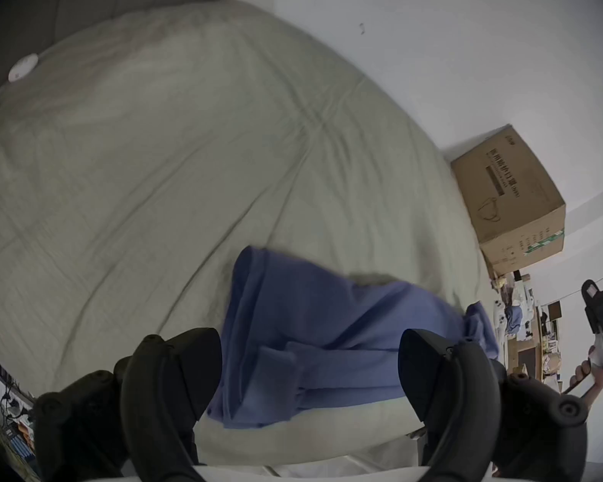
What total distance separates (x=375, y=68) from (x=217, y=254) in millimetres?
1062

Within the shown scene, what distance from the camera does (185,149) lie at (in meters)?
0.19

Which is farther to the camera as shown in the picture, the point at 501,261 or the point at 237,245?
the point at 501,261

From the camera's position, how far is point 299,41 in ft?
1.68

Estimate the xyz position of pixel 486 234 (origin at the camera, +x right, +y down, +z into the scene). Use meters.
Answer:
(0.856, -0.024, 0.765)

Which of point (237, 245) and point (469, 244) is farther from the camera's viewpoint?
point (469, 244)

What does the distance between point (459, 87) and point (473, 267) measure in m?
0.87

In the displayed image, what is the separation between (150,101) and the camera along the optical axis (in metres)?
0.18

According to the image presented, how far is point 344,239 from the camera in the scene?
26.5 cm

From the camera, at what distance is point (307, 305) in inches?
7.59

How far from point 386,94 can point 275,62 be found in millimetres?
700

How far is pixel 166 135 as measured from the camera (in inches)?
7.13

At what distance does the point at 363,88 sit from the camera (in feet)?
2.02

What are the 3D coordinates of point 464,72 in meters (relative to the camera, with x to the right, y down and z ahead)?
(0.760, -0.792, 0.615)

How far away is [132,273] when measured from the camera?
0.428 ft

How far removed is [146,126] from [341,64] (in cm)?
78.3

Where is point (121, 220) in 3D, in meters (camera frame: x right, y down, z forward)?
(-0.145, -0.015, 0.136)

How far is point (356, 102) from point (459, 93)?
758 millimetres

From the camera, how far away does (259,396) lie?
0.455ft

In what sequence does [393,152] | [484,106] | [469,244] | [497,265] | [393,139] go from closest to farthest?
[393,152], [393,139], [469,244], [484,106], [497,265]

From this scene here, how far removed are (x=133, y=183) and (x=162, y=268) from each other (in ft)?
0.27

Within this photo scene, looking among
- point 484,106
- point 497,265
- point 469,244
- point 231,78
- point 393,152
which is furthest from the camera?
point 497,265

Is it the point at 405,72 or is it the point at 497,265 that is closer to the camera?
the point at 405,72
